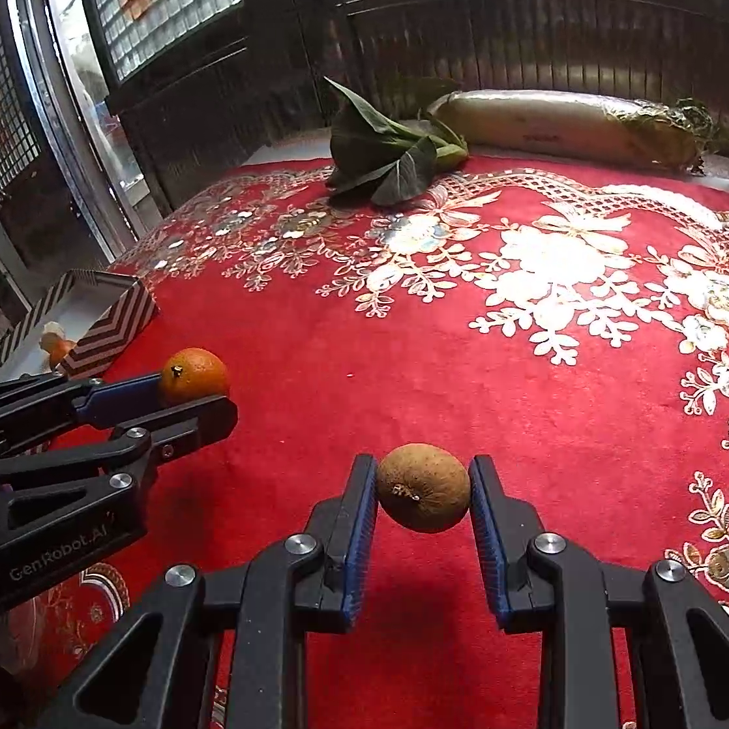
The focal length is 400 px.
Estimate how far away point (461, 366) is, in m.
0.19
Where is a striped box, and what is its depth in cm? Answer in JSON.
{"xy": [91, 293], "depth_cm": 33.7}
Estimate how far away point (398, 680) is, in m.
0.11
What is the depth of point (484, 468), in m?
0.11
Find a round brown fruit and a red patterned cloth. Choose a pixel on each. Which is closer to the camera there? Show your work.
Round brown fruit: at (420, 484), depth ≈ 10.6 cm
Red patterned cloth: at (685, 369), depth ≈ 16.7 cm
Comparison: 10.6 < 16.7
Closer: round brown fruit
